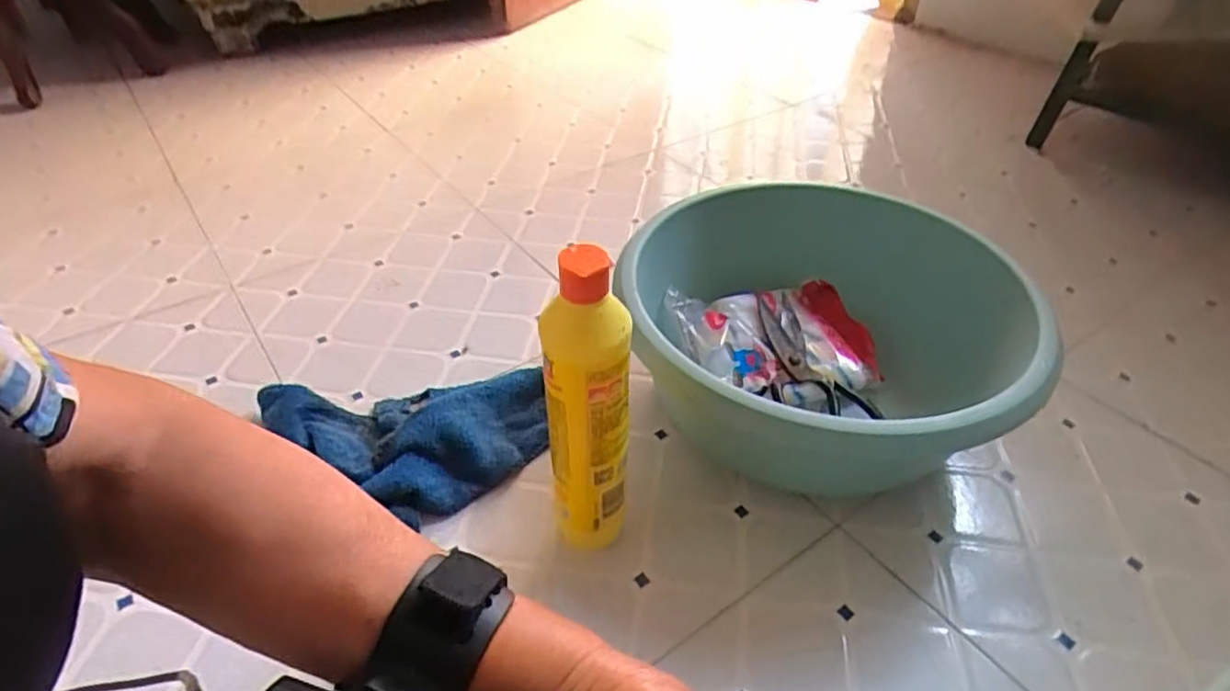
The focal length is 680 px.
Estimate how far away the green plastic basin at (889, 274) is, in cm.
56.9
